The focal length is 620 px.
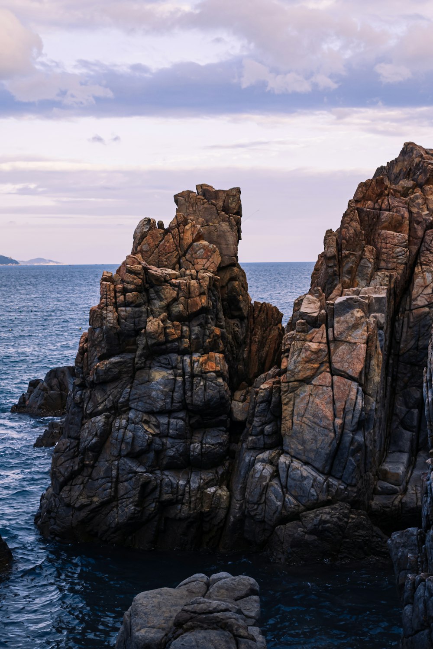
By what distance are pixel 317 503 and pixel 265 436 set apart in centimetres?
460

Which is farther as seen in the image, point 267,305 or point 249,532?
point 267,305

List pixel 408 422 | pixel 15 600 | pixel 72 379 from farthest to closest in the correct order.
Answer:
pixel 72 379 > pixel 408 422 > pixel 15 600

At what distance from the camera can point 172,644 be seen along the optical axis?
2042 centimetres

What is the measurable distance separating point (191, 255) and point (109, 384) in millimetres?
10086

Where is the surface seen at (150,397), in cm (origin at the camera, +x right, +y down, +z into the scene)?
(-371, 411, 3512)

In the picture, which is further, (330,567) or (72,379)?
(72,379)

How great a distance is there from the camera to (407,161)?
51688 millimetres

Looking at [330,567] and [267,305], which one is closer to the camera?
[330,567]

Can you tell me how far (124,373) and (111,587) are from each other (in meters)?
11.4

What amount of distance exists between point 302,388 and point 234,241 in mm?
13384

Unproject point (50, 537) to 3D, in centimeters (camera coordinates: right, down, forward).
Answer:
(-948, 1222, 3556)

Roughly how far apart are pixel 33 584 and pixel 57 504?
16.3ft

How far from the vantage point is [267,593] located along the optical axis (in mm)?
29797

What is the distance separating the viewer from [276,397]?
34.4 metres

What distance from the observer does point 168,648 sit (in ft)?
67.3

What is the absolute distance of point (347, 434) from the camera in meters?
32.5

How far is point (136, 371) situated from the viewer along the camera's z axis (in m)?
36.0

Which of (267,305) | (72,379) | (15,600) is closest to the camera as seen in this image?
(15,600)

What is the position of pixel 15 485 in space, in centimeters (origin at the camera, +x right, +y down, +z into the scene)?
(-1412, 1134, 4362)

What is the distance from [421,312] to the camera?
124ft

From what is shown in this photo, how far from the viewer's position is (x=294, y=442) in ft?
109

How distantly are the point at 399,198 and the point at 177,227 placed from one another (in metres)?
15.0
